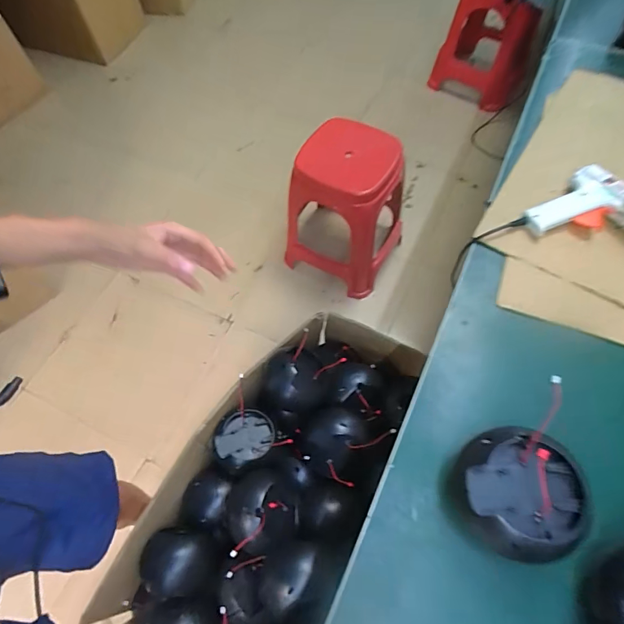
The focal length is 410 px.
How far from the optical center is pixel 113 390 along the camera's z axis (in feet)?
4.432

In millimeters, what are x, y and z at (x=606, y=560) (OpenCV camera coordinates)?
(302, 255, 426)

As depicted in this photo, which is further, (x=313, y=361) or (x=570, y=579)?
(x=313, y=361)

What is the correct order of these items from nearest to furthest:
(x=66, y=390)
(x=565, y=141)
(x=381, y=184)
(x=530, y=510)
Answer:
(x=530, y=510) → (x=565, y=141) → (x=381, y=184) → (x=66, y=390)

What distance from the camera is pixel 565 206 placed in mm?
639

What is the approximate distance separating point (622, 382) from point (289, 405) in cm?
53.5

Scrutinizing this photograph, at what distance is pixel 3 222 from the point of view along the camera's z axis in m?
0.426

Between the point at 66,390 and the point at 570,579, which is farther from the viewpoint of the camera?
the point at 66,390

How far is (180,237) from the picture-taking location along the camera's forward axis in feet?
1.608

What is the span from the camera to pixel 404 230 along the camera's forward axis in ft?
5.243

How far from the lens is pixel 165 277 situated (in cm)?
145.8

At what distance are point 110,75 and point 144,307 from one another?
4.491 feet

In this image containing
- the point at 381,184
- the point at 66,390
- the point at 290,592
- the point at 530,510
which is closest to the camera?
the point at 530,510

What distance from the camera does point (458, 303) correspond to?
1.963 ft

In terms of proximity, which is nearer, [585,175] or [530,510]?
[530,510]

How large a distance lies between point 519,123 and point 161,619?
3.526ft

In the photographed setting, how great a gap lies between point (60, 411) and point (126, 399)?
0.199 meters

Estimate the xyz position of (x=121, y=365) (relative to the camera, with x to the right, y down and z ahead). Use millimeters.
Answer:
(-638, 178, 1387)

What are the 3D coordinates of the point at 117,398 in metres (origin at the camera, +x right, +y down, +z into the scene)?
(-0.629, 0.279, 1.338)

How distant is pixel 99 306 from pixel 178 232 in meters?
1.153

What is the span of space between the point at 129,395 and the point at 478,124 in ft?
5.857

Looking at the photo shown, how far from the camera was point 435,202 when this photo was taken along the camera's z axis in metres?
1.640

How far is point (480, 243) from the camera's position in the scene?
64.6 centimetres
